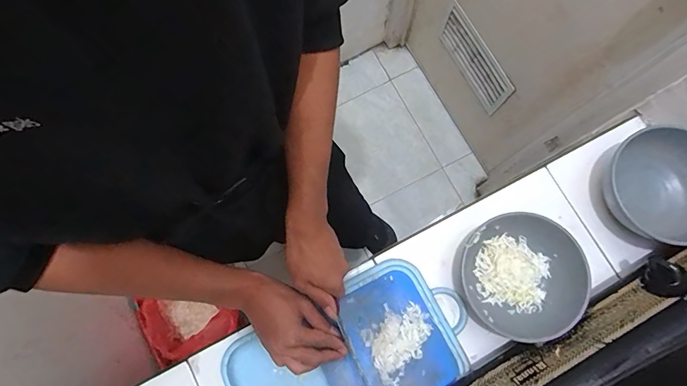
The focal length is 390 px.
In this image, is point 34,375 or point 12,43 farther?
point 34,375

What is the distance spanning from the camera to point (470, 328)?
1.839 ft

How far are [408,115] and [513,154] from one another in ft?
1.25

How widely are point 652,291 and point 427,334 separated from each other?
0.28m

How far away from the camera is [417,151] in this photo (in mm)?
1406

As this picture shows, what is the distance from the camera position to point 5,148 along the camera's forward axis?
1.007 feet

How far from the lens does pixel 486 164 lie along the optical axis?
137.8 cm

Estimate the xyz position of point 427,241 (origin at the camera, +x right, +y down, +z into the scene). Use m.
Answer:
(0.132, 0.077, 0.624)

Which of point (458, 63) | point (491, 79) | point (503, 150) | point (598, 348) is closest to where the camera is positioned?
point (598, 348)

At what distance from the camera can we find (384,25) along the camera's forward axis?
1383mm

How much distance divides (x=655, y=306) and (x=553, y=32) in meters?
0.55

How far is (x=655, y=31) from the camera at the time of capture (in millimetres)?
616

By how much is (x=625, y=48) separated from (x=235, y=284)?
73.8 cm

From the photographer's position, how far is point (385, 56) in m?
1.47

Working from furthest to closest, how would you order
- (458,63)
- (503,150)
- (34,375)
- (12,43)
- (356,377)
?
(503,150)
(458,63)
(34,375)
(356,377)
(12,43)

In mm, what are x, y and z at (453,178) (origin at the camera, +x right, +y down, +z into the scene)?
(385, -51, 1385)

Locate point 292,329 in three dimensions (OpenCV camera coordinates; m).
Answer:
(-0.062, 0.164, 0.475)

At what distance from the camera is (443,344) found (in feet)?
1.74

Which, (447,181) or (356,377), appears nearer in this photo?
(356,377)

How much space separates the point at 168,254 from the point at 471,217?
44.3cm

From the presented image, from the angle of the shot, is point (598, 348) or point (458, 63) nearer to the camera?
point (598, 348)

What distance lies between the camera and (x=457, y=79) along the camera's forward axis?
4.440 ft

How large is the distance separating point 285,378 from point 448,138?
1.07 meters
